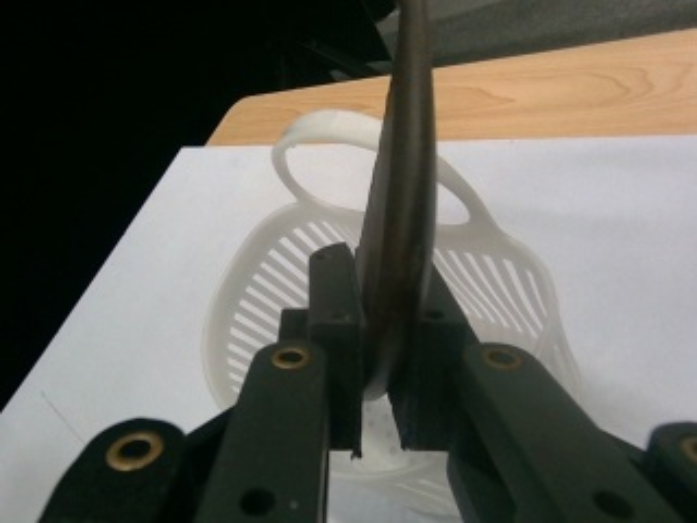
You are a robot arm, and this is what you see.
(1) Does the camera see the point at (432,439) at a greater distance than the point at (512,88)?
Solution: No.
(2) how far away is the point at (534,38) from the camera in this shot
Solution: Somewhere near 123.9 cm.
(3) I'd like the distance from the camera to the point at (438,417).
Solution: It's about 8.2 cm away.
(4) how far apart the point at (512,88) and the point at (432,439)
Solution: That's roughly 31.4 cm.
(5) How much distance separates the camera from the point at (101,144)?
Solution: Its depth is about 106.5 cm.
